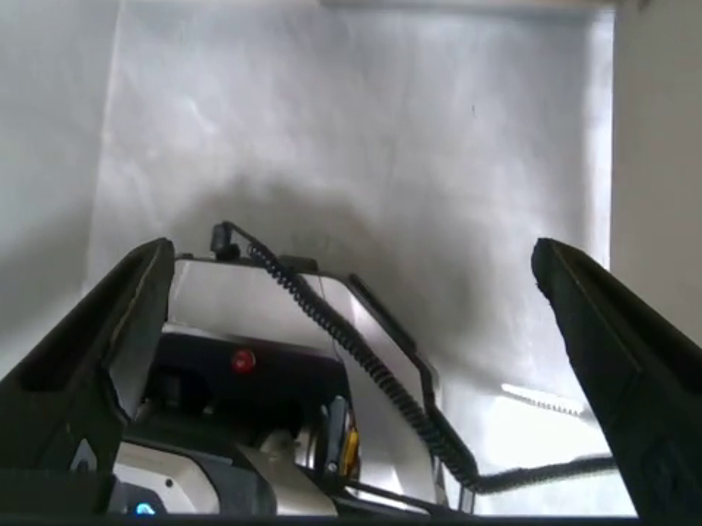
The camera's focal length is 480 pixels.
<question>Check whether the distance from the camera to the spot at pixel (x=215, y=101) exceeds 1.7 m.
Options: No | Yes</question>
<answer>No</answer>
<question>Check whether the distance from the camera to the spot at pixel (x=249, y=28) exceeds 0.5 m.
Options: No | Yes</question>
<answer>Yes</answer>
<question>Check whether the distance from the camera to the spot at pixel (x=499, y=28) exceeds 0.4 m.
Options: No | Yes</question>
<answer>Yes</answer>
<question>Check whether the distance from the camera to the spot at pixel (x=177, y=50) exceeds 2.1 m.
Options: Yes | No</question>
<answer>No</answer>
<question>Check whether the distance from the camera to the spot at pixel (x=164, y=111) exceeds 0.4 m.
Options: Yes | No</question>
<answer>Yes</answer>
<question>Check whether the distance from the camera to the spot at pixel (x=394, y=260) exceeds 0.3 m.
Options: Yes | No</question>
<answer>Yes</answer>
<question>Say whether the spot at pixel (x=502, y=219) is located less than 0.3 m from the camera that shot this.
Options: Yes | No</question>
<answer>No</answer>
